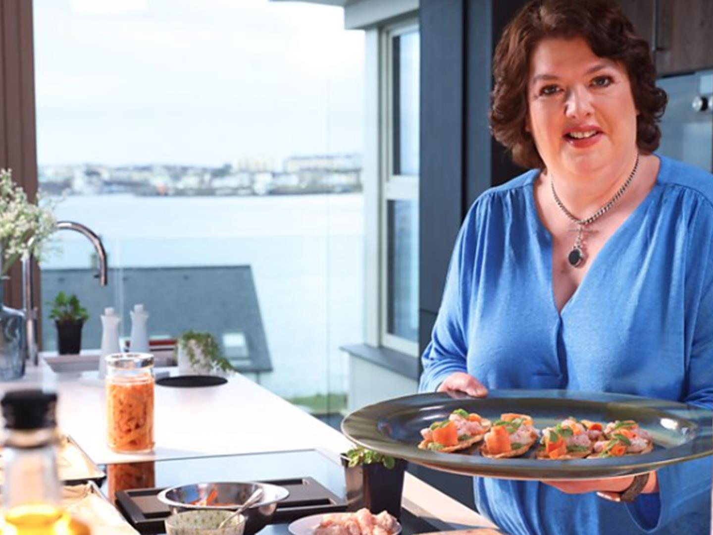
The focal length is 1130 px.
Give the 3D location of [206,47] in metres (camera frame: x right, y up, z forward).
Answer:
(-0.68, 1.00, 5.13)

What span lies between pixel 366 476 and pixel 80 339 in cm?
225

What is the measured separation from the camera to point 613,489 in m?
1.62

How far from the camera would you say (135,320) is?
10.4 ft

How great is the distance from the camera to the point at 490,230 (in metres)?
2.12

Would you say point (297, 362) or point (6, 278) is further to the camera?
point (297, 362)

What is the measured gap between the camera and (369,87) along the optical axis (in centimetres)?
586

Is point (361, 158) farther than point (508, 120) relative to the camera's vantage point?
Yes

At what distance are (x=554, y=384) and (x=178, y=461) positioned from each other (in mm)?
700

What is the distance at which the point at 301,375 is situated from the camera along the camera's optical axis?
5.73 m

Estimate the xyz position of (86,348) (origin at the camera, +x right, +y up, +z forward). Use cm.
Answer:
(-119, -36, 500)

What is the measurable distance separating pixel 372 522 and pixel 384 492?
114 mm

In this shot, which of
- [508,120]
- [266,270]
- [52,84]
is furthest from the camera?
[266,270]

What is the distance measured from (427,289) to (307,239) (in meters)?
1.28

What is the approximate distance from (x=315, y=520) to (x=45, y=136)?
11.1 ft

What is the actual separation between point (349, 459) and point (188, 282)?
3793mm

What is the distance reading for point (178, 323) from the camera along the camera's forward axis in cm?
536

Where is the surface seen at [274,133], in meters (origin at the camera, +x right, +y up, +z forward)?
(-0.39, 0.63, 5.36)

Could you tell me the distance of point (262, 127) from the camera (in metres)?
5.32

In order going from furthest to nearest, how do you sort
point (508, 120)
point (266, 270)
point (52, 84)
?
1. point (266, 270)
2. point (52, 84)
3. point (508, 120)

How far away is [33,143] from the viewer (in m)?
4.26

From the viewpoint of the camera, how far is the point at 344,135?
5578mm
